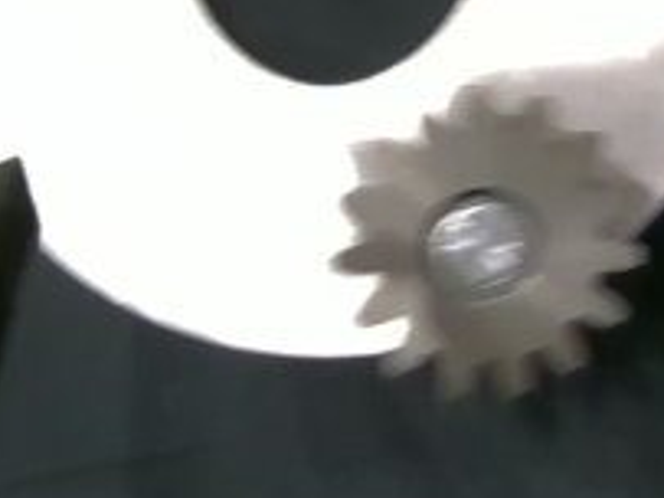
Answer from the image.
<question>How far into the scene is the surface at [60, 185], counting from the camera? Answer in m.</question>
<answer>Around 0.175 meters.</answer>
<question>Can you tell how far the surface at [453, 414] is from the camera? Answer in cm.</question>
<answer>That's 18.1 centimeters.</answer>
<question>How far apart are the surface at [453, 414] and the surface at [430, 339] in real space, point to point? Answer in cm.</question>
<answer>Close to 4.9 centimeters.</answer>
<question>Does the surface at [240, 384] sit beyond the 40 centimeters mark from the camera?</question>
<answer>no</answer>
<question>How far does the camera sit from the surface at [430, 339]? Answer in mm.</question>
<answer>Estimated at 136 millimeters.</answer>
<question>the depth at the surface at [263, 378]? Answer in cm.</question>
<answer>Approximately 18.4 centimeters.</answer>
